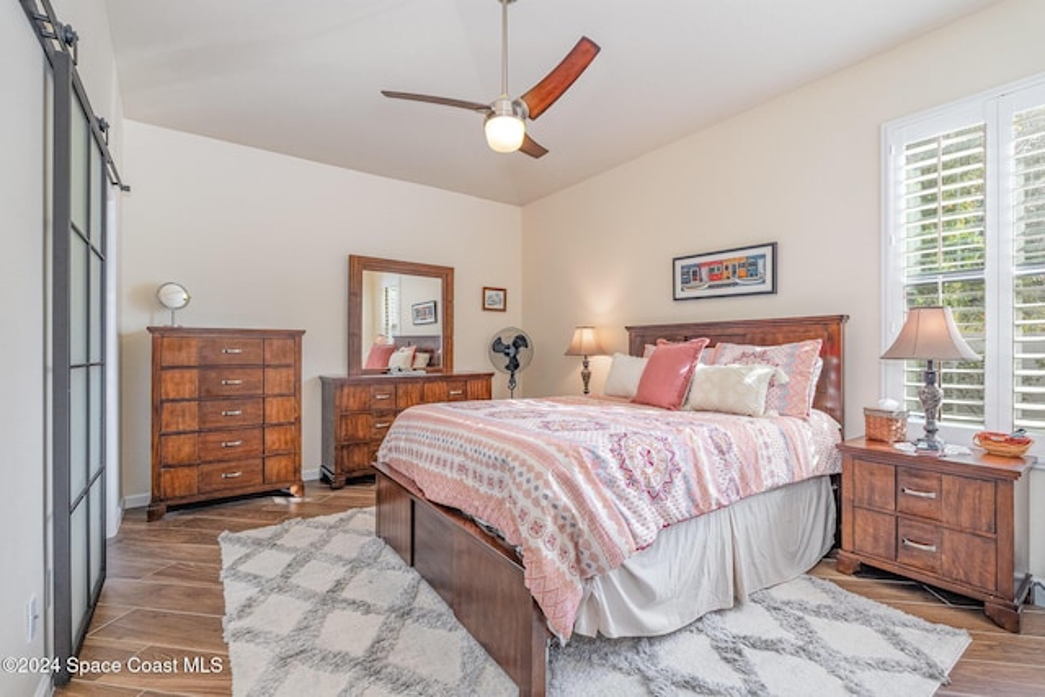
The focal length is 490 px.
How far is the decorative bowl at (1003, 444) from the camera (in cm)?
222.5
